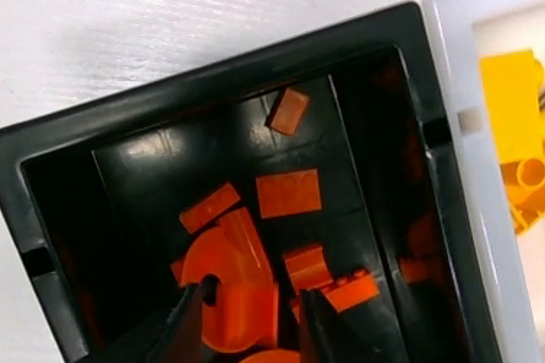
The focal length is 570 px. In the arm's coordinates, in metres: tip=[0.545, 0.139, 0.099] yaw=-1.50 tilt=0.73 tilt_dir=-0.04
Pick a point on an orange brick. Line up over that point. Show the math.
Orange brick: pixel (288, 193)
Spot straight below the gripper: (239, 245)
Error right in the picture ≈ 0.019 m
Error up in the picture ≈ 0.020 m
Picture right, in the arm's axes = (cos(yaw), sin(yaw)) = (cos(-1.50), sin(-1.50)) = (0.071, -0.997)
Picture up, in the arm's axes = (-sin(yaw), cos(yaw)) = (0.997, 0.071)
Move = error right × picture right + error up × picture up = 0.019 × (0.071, -0.997) + 0.020 × (0.997, 0.071) = (0.021, -0.018) m
New position = tip + move = (0.545, 0.139) + (0.021, -0.018) = (0.566, 0.121) m
Distance to move = √(0.021² + (-0.018)²) = 0.028 m
Lined up already (within 0.02 m)? 0.028 ≥ 0.02, so no
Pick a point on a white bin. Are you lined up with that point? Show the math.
White bin: pixel (522, 7)
Spot straight below the gripper: (239, 245)
Error right in the picture ≈ 0.075 m
Error up in the picture ≈ 0.076 m
Picture right, in the arm's axes = (cos(yaw), sin(yaw)) = (cos(-1.50), sin(-1.50)) = (0.071, -0.997)
Picture up, in the arm's axes = (-sin(yaw), cos(yaw)) = (0.997, 0.071)
Move = error right × picture right + error up × picture up = 0.075 × (0.071, -0.997) + 0.076 × (0.997, 0.071) = (0.081, -0.069) m
New position = tip + move = (0.545, 0.139) + (0.081, -0.069) = (0.626, 0.070) m
Distance to move = √(0.081² + (-0.069)²) = 0.106 m
Lined up (within 0.02 m)? 0.106 ≥ 0.02, so no
